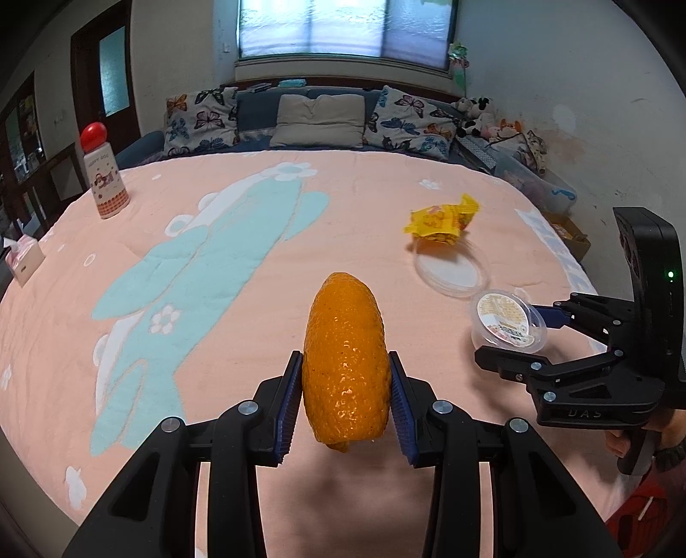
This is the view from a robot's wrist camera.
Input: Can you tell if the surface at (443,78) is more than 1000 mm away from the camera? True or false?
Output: True.
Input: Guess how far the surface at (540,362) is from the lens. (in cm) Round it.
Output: The camera is 12 cm from the surface at (540,362).
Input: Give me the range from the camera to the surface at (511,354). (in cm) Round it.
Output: Maybe 14 cm.
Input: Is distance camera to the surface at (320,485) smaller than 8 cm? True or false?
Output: False.
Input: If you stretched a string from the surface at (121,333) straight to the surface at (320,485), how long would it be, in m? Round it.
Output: Around 0.24 m, point to point.
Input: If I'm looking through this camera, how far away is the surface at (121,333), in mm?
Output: About 200 mm.
